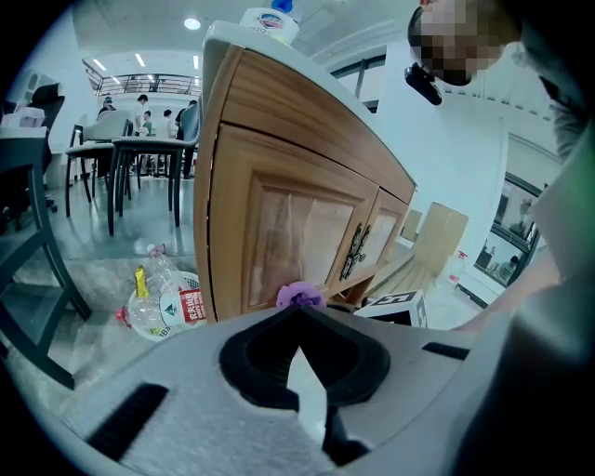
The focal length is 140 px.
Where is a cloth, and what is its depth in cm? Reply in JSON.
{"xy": [300, 297], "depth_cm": 21.9}
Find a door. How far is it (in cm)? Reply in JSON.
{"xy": [279, 242], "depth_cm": 18.3}
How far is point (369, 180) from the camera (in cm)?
22.0
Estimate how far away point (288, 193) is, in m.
0.157
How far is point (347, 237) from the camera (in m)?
0.260
